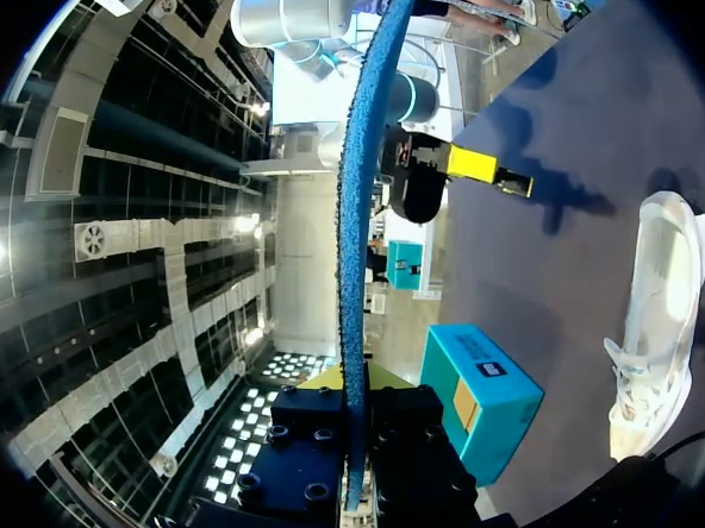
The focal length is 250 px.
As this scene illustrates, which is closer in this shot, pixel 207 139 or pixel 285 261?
pixel 207 139

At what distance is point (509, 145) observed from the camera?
1.525 feet

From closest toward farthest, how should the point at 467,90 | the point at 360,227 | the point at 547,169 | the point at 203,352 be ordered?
the point at 360,227 → the point at 547,169 → the point at 467,90 → the point at 203,352

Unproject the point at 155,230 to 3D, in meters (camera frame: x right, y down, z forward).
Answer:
(-4.186, -0.729, 4.111)

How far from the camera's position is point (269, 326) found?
28.943ft

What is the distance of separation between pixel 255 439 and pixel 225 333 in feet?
10.861

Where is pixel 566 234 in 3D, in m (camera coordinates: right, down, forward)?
(0.356, -0.050, 0.306)

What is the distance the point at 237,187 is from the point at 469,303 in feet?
25.526

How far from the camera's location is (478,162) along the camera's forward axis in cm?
17.2

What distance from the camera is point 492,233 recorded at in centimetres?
57.8

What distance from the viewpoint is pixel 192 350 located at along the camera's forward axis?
5.099 metres

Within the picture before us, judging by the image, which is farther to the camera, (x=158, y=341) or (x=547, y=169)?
(x=158, y=341)

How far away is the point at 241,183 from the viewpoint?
7093 mm

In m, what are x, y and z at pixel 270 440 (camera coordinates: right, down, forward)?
(-0.027, 0.058, 0.065)

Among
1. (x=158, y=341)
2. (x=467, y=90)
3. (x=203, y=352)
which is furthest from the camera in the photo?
(x=203, y=352)

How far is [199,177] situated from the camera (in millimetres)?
5310

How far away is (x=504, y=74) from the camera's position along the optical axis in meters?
1.314

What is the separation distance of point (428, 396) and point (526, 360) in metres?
0.466

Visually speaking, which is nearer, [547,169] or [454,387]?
[547,169]

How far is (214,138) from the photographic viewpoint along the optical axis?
5288mm

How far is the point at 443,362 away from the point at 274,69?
2.164 metres

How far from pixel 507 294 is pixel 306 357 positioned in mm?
9148

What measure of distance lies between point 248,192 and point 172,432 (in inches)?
291.85
